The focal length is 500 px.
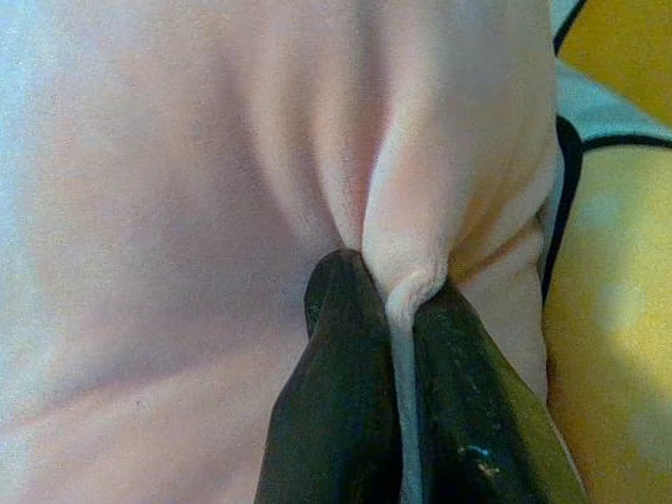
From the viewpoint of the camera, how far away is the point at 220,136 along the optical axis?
3.61 inches

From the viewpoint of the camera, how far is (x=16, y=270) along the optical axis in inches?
4.06

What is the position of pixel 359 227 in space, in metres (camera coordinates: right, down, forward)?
(0.004, -0.005, 0.094)

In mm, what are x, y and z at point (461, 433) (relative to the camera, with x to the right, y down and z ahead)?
(15, 22, 61)

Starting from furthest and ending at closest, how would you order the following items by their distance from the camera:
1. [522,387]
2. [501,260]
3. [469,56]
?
1. [501,260]
2. [469,56]
3. [522,387]

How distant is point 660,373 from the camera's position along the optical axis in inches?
4.04

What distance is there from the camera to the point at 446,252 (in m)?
0.087

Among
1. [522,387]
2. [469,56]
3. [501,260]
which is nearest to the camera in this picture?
[522,387]

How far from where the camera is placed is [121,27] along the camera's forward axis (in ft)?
0.299

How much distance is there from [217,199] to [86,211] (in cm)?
2.4

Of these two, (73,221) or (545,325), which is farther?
(545,325)

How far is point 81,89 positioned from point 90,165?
0.014m

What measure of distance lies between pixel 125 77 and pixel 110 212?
0.082 ft

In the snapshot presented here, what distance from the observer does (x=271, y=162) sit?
9.4cm

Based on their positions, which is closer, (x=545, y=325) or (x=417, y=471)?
(x=417, y=471)

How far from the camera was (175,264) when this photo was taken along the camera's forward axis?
95 millimetres

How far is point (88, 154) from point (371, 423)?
71mm

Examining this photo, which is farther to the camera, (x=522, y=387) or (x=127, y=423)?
(x=127, y=423)

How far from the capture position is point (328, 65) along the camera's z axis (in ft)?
0.286

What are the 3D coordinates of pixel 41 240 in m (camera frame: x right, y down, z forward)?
(-0.057, -0.002, 0.098)

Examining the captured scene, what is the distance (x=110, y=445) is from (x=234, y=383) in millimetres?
24

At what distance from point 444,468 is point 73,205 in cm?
7.9

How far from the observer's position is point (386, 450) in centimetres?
6.0
